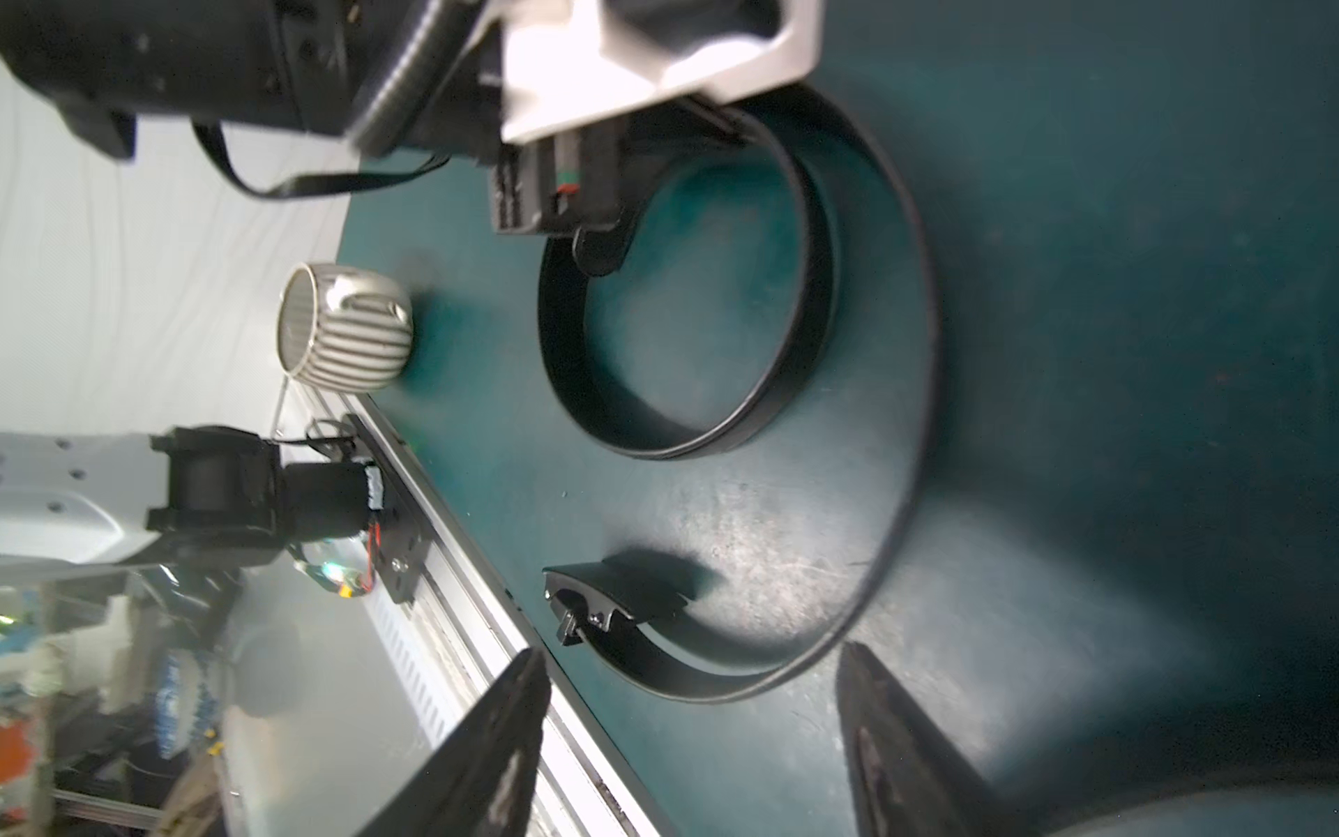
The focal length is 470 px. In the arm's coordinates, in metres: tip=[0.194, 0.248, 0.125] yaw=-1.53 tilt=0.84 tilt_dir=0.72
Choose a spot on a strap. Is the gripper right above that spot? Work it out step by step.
Strap: at (602, 597)
Spot straight below the gripper: (844, 587)
Gap right in the image ≈ -0.095 m
Gap up in the image ≈ -0.008 m
Image right, in the arm's axes = (cos(yaw), sin(yaw)) = (cos(-1.53), sin(-1.53)) = (0.041, -0.999)
Image up, in the arm's axes = (-sin(yaw), cos(yaw)) = (0.999, 0.041)
Move = gap right × image right + gap up × image up = -0.095 × (0.041, -0.999) + (-0.008) × (0.999, 0.041) = (-0.012, 0.095) m
New position = tip + move = (0.194, 0.248) + (-0.012, 0.095) = (0.182, 0.343) m
Distance to move = √((-0.012)² + 0.095²) = 0.096 m
Lined up (within 0.02 m)? 0.096 ≥ 0.02, so no
